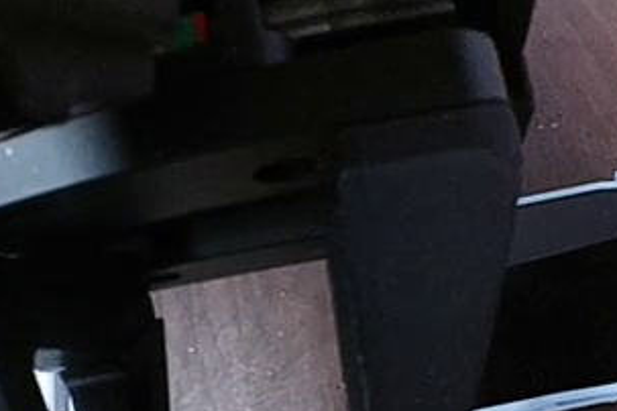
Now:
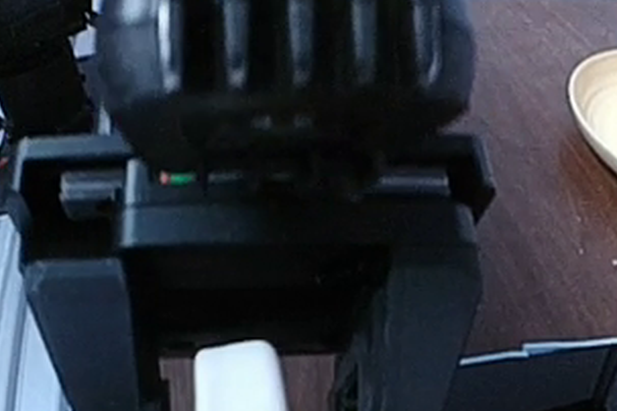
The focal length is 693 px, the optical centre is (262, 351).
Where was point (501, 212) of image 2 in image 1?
[575, 4]
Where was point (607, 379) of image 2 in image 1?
out of view
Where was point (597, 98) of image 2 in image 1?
out of view
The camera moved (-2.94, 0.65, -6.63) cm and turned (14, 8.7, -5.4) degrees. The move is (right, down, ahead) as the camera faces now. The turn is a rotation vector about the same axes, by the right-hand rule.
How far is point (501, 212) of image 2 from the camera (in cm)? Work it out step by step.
Match in image 1: (575, 4)
Lens distortion: too large to triangulate
Depth ≈ 38.4 cm
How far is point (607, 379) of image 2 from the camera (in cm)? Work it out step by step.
Match in image 1: out of view, so can't triangulate
Depth ≈ 29.4 cm
